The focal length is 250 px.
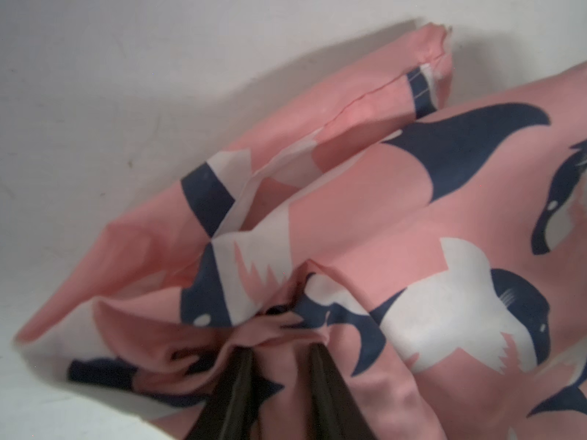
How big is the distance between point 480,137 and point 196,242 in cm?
10.6

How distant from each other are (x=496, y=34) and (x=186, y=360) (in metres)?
0.179

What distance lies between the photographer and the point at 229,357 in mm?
82

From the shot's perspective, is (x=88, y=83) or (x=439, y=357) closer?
(x=88, y=83)

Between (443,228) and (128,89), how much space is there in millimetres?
135

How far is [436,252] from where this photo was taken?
11.7 cm

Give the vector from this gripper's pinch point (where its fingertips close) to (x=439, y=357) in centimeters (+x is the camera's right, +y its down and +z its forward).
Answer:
(7.8, 1.7, 3.4)

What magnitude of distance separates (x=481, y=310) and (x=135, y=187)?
167 mm

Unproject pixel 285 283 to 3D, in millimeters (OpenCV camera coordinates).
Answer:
(-3, 22, 93)

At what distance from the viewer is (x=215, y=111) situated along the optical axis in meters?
0.088

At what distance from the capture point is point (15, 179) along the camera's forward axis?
2.95 inches

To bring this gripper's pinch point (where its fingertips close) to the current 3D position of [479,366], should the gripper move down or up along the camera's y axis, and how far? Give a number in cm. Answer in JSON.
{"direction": "down", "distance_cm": 2.3}

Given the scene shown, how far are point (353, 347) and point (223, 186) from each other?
80 millimetres

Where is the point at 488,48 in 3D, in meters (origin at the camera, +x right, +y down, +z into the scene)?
(0.088, -0.072, 0.113)

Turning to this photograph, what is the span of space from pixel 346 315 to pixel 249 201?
59mm

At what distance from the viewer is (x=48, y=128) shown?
2.97 inches

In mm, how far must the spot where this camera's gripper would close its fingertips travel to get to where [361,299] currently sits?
40

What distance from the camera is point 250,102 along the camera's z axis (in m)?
0.090

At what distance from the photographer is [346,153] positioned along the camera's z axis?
0.320 ft

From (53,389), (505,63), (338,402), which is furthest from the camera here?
(505,63)

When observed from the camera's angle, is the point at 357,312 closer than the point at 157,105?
No

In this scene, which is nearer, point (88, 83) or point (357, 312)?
point (88, 83)

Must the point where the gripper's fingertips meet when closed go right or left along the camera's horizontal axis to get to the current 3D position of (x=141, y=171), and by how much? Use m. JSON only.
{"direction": "left", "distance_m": 0.050}

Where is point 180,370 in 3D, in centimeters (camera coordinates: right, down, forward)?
(-3.8, 4.7, 8.1)

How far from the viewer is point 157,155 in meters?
0.085

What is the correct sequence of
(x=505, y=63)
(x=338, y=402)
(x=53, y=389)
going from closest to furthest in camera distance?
(x=338, y=402), (x=53, y=389), (x=505, y=63)

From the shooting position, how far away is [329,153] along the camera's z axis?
96mm
